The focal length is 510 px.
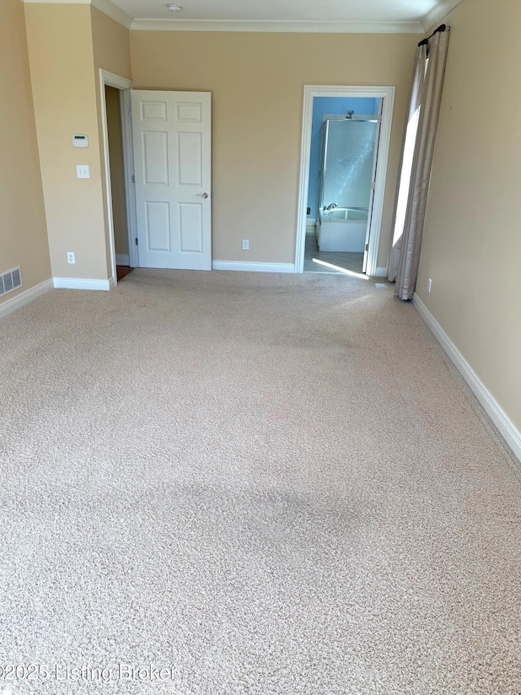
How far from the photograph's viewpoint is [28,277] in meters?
4.74

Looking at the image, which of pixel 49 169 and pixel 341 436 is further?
pixel 49 169

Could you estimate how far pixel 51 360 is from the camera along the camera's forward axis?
3.52 metres

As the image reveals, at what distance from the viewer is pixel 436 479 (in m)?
2.37

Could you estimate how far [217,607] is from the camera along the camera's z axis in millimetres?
1686

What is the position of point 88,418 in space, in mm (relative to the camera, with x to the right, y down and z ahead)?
(-946, 392, 2804)

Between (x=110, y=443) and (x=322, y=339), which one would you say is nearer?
(x=110, y=443)

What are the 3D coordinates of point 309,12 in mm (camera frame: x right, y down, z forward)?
(460, -3129, 4744)

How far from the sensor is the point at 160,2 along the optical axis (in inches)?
179

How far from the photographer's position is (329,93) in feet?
17.7

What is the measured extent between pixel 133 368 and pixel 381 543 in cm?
206

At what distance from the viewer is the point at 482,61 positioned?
3.43 metres

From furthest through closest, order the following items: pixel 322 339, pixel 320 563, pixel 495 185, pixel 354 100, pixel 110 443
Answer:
pixel 354 100, pixel 322 339, pixel 495 185, pixel 110 443, pixel 320 563

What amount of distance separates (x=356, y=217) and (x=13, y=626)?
734cm

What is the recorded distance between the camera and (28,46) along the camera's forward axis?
14.6 ft

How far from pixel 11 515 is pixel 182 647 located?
957 millimetres

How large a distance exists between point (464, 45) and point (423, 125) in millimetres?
778

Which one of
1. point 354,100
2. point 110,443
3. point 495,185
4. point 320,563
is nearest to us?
point 320,563

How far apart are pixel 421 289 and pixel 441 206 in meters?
0.82

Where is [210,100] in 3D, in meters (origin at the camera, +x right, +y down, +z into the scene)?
(-0.54, -2.63, 5.42)

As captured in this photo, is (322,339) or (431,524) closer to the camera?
(431,524)

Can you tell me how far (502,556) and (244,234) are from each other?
469cm

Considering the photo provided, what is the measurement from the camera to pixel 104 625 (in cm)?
161
